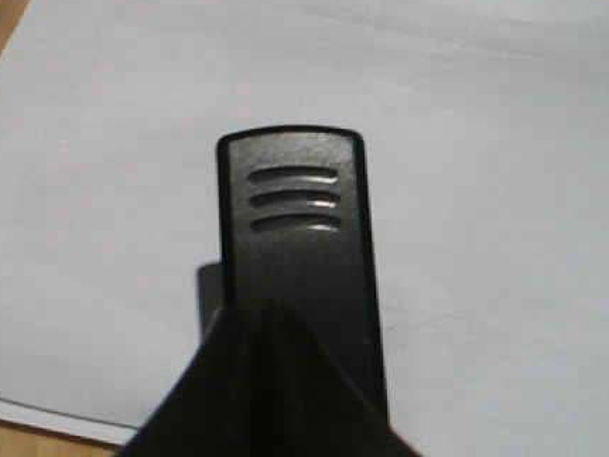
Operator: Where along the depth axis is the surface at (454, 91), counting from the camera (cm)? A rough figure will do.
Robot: Around 27 cm.
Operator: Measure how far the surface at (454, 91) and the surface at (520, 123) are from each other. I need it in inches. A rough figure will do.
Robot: Roughly 1 in.
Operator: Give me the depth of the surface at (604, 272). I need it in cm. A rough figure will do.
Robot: I'd say 24 cm.
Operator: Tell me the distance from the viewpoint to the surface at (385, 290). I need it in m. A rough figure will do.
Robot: It's 0.23 m away.
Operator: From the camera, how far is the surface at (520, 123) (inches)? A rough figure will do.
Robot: Its depth is about 10 in.
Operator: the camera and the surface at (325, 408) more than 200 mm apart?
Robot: no
